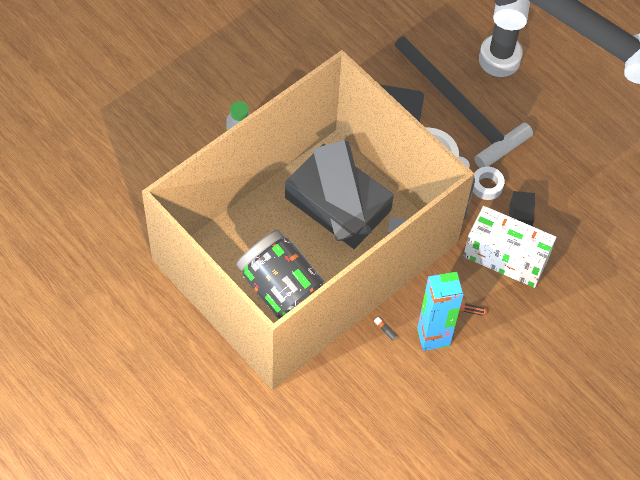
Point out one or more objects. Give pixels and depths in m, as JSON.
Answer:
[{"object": "box", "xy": [439, 310], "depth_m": 2.157}]

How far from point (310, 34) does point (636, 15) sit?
591 millimetres

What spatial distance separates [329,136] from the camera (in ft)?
8.081

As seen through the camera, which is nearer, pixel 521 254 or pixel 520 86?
pixel 521 254

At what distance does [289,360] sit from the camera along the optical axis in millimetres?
2195

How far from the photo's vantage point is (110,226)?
2370 mm

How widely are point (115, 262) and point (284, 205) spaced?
0.962ft

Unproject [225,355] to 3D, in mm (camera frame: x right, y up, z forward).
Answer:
(-148, -181, 2266)

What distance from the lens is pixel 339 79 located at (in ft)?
7.667

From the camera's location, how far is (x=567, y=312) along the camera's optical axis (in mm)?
2321

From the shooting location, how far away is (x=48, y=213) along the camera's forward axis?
2.378 m

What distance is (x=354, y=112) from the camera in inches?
93.27

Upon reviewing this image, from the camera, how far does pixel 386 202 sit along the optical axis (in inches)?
92.29

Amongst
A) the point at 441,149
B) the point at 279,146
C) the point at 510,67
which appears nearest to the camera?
the point at 441,149

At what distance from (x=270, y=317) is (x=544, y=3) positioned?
2.181 ft

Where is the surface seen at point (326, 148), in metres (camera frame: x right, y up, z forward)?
(0.011, 0.148, 2.342)

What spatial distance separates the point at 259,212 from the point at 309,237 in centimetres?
9.4
